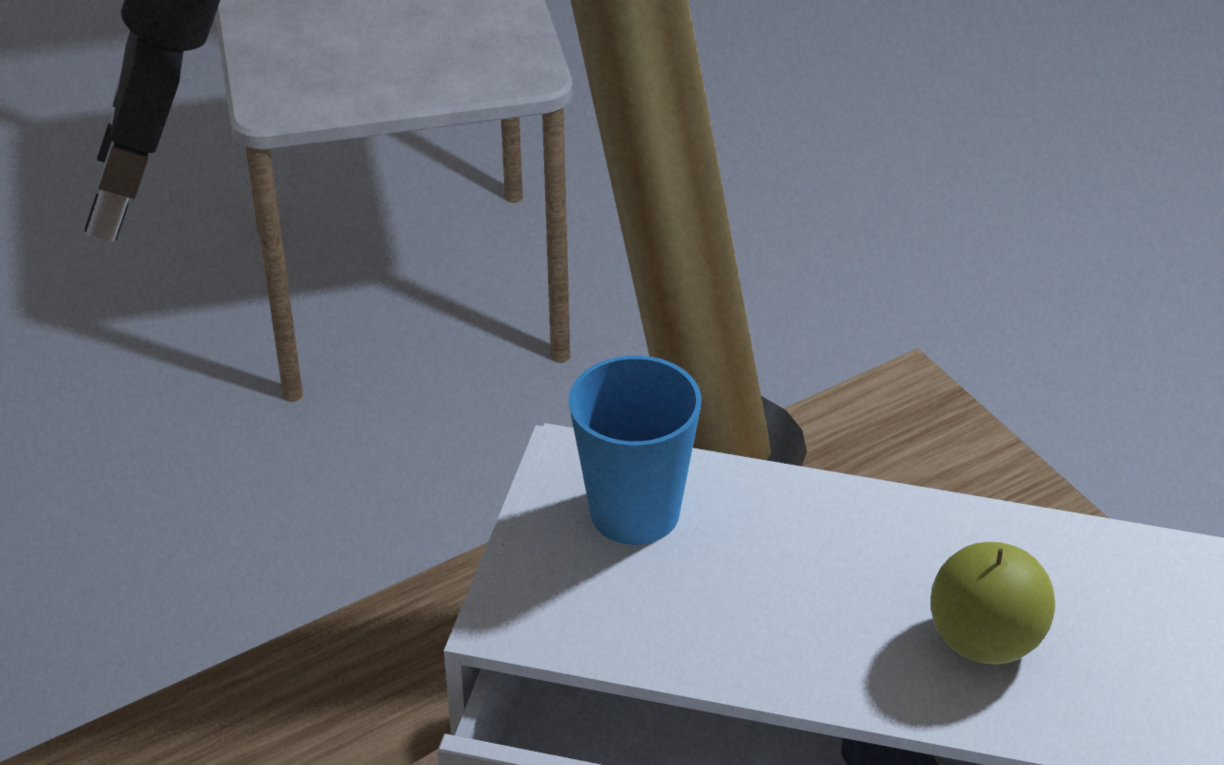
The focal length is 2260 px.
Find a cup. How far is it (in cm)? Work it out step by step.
Position in the image: (641, 470)
Edges: (626, 356), (661, 537)
Apparent size = √((661 - 626)² + (537 - 356)²) = 184 px
Real size ≈ 10.6 cm
Distance from the camera = focal length · real size / apparent size = 2260 · 10.6 / 184 = 130.2 cm
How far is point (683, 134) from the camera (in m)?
1.55
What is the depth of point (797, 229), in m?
3.42
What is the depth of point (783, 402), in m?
3.13
